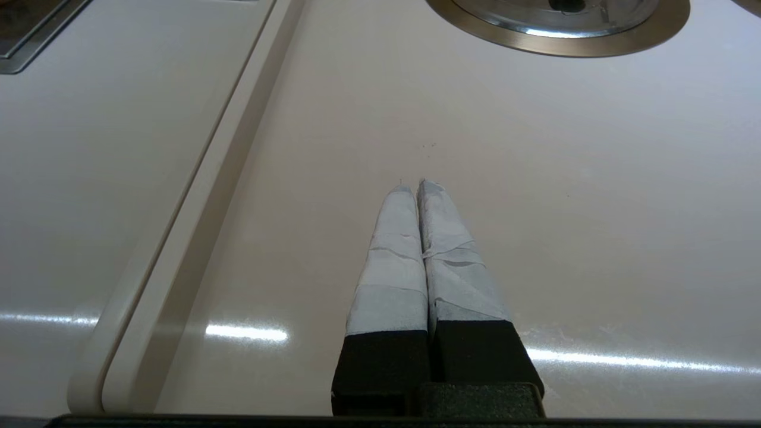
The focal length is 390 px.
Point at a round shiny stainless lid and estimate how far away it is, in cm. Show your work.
Pixel: (550, 18)
Edge pixels: (481, 19), (646, 19)
Span in pixels = 646 - 481 = 165 px
Actual span ≈ 17.2 cm
Depth = focal length * actual span / span in pixels = 390 * 17.2 / 165 = 40.7 cm
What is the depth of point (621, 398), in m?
0.204
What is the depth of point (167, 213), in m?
0.238
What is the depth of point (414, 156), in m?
0.304
